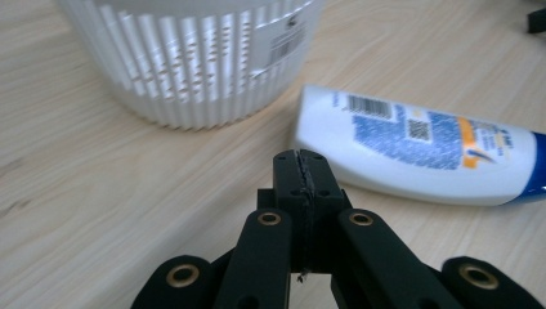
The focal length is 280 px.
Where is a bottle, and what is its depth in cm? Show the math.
Position in the image: (410, 151)
Opposite edges: (413, 197), (430, 111)
Span in pixels = √((430 − 413)² + (197 − 111)²) = 88 px
Real span ≈ 5.1 cm
Depth = focal length × real span / span in pixels = 280 × 5.1 / 88 = 16.2 cm
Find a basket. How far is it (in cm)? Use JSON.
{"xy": [197, 58], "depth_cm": 13.0}
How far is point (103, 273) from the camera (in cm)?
13.3
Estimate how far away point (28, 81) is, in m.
0.19
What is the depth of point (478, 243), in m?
0.17
